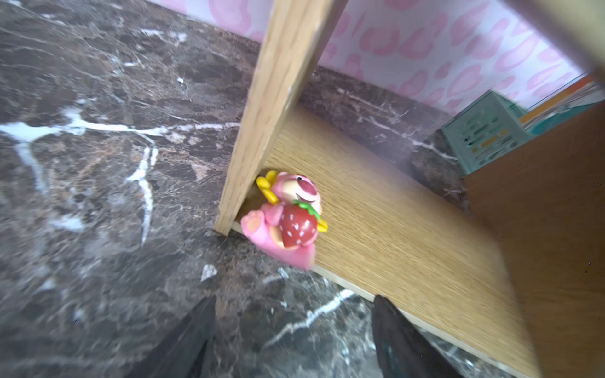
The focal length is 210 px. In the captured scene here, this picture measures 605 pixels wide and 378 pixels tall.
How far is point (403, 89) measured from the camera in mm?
451

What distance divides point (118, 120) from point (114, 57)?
0.230ft

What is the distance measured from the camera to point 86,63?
177 mm

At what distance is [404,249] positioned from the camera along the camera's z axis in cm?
19.6

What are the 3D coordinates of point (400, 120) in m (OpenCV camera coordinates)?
(0.180, -0.109, 0.365)

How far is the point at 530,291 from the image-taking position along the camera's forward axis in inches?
8.81

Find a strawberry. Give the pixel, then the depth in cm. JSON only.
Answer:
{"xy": [284, 219], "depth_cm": 11.3}

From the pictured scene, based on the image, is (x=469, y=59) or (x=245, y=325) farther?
(x=469, y=59)

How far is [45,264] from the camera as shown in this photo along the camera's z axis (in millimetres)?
112

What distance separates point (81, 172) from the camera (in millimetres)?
139

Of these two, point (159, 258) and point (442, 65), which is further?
point (442, 65)

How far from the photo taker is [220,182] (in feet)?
0.577

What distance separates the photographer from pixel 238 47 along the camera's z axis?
275mm

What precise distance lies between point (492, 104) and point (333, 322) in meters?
0.412

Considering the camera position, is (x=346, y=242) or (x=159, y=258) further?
(x=346, y=242)

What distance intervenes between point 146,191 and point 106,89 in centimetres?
9.6

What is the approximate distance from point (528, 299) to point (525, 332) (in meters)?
0.032

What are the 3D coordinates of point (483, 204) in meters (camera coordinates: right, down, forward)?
(0.272, 0.022, 0.305)
